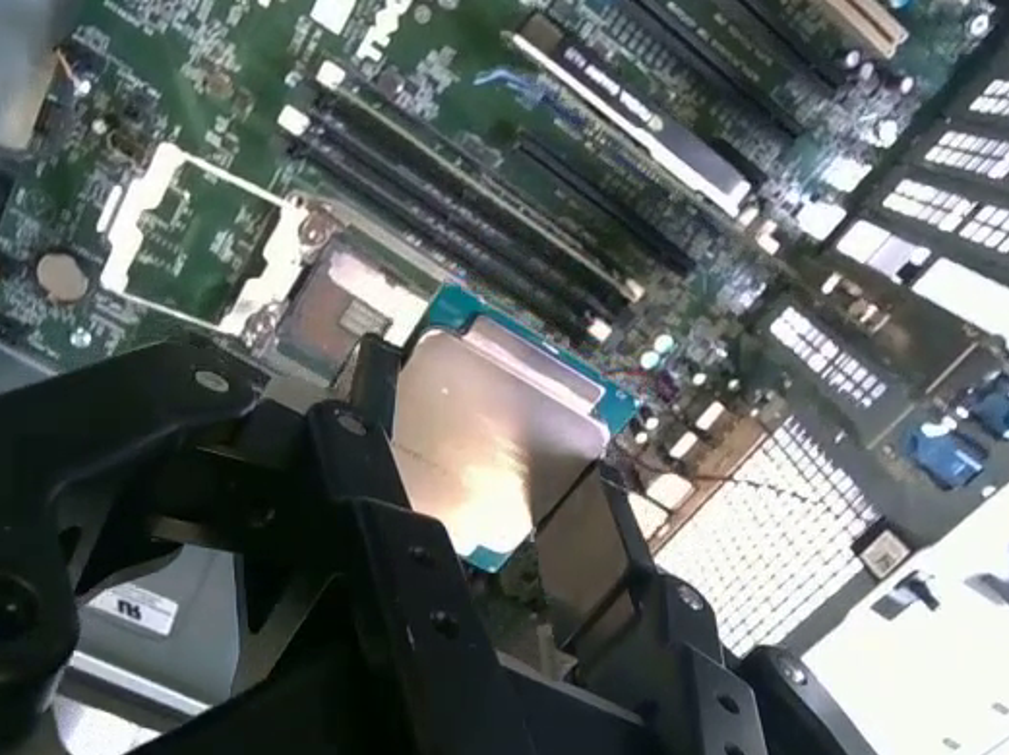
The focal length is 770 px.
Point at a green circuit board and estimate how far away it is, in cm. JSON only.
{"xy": [200, 78], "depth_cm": 28.4}
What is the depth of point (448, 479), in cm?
15.1
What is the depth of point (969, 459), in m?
0.226
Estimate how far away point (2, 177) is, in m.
0.315
